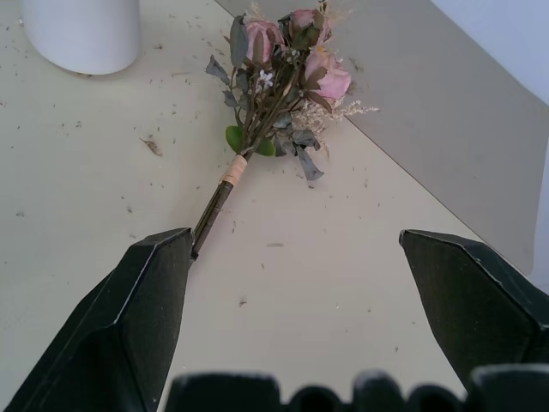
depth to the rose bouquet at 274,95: 28.0 cm.
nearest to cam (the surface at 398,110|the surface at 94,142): The surface at 94,142.
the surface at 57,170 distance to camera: 23.1 cm.
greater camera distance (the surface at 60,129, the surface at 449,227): The surface at 449,227.
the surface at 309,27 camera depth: 27.5 cm.
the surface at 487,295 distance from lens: 6.7 cm.
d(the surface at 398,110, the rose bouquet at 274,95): 23.6 cm.
